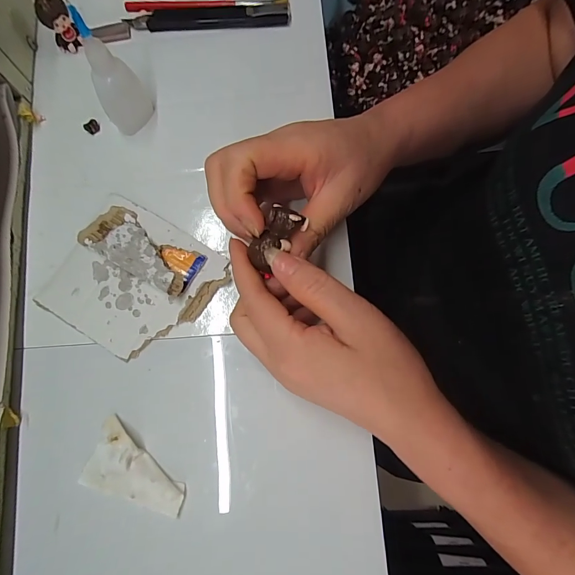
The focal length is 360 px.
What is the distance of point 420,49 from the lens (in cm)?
69.2

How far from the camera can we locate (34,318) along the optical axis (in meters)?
0.255

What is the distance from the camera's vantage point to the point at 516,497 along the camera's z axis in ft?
0.620

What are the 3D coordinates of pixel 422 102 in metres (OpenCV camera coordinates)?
(0.091, -0.125, 0.262)

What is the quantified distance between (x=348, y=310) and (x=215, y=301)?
0.377 ft

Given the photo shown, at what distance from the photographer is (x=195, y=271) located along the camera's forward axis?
0.859 feet

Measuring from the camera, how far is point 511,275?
0.230 metres

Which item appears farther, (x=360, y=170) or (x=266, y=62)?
(x=266, y=62)

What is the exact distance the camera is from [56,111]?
0.990ft

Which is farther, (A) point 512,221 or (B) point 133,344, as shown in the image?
(B) point 133,344

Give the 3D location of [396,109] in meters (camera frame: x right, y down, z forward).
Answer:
(0.072, -0.118, 0.255)

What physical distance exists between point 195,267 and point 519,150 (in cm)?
21.4

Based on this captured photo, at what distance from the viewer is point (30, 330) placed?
254 mm

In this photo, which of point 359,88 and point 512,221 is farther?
point 359,88

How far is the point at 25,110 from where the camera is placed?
0.284m

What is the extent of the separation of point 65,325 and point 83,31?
196mm

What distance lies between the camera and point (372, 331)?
182 millimetres

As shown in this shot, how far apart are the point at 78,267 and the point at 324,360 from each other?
206 millimetres

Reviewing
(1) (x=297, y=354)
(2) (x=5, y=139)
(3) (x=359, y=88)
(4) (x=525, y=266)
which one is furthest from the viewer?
(3) (x=359, y=88)

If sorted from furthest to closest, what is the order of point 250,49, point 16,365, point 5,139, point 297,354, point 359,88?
point 359,88 → point 250,49 → point 5,139 → point 16,365 → point 297,354

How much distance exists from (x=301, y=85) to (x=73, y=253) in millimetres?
230

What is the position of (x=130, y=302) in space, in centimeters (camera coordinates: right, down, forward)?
(-11.8, 1.2, 25.6)

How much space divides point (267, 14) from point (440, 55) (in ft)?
1.706
